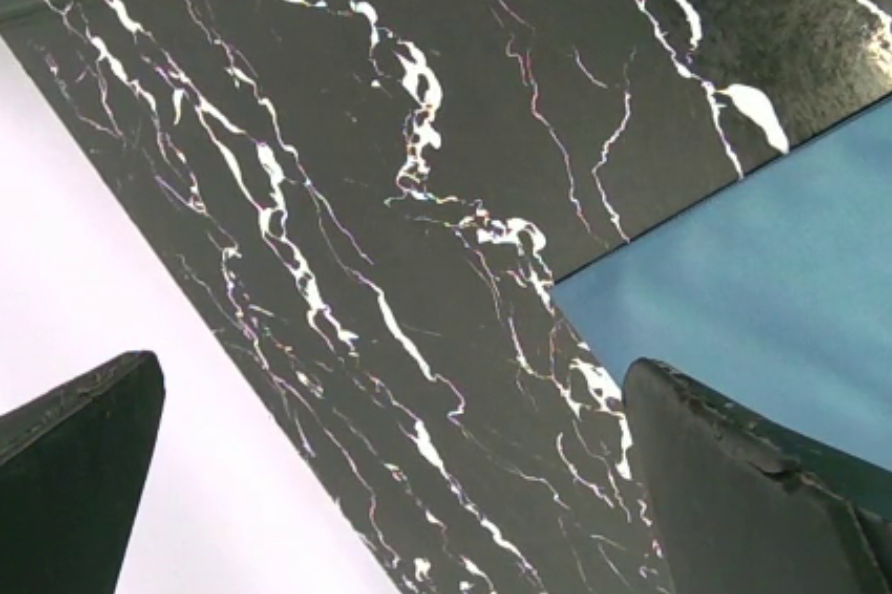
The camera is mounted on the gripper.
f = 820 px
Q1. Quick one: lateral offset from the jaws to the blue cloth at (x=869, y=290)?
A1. Maybe 14.3cm right.

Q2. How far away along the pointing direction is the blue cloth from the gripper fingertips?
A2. Roughly 7.2cm ahead of the tips.

